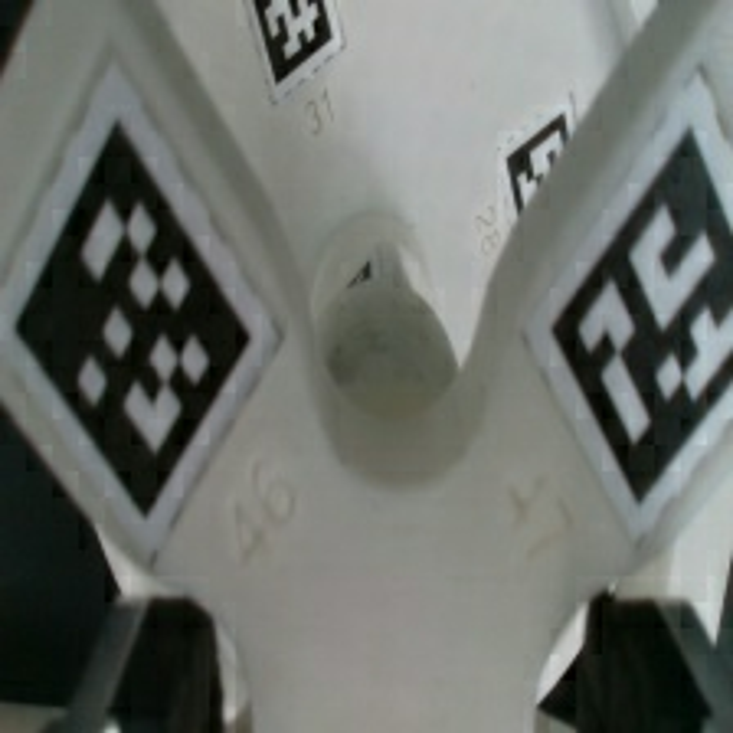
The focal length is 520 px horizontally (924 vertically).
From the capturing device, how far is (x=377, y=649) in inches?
2.79

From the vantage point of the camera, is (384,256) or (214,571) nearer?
(214,571)

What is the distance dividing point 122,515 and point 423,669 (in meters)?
0.04

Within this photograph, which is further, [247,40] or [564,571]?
[247,40]

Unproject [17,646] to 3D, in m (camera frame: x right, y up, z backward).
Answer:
(-0.139, -0.063, -0.202)

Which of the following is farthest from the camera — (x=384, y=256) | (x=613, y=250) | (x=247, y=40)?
(x=247, y=40)

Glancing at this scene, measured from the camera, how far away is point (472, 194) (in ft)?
0.57

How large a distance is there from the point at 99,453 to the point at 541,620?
58mm

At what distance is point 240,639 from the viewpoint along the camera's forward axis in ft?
0.23

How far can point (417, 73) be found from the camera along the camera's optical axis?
16.8 cm

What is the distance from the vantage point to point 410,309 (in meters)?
0.11

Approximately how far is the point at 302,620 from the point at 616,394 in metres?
0.04

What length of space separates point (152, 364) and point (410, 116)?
0.12 metres

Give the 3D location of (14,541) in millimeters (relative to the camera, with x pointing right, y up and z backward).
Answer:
(-134, -38, -195)

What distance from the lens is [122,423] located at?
6.2cm

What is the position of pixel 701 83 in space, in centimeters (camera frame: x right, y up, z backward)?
(3.5, 1.6, -5.4)

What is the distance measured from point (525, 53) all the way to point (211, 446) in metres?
0.14

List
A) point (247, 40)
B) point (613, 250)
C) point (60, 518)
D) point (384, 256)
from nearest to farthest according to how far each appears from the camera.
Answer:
point (613, 250) → point (384, 256) → point (247, 40) → point (60, 518)

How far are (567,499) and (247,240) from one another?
4.3cm

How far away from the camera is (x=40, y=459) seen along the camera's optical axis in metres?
0.19

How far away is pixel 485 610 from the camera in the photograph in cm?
7.0

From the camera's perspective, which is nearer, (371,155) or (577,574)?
(577,574)

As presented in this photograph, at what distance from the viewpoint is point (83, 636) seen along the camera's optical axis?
0.664 feet
